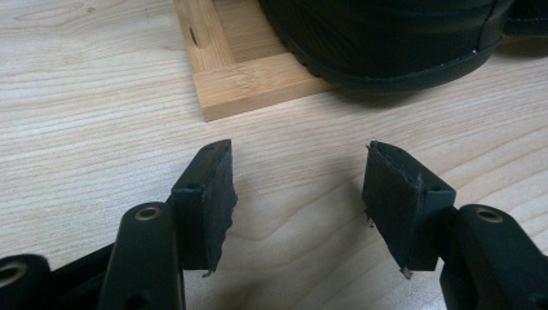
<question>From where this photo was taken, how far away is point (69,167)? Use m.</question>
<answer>0.112 m.</answer>
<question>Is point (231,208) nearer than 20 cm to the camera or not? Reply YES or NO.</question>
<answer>YES.</answer>
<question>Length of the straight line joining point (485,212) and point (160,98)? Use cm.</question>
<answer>12.6 cm.</answer>
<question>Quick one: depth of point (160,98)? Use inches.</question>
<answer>5.1 in.</answer>
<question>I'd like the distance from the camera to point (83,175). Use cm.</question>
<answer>11.0 cm.</answer>
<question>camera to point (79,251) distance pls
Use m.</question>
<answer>0.096 m.</answer>
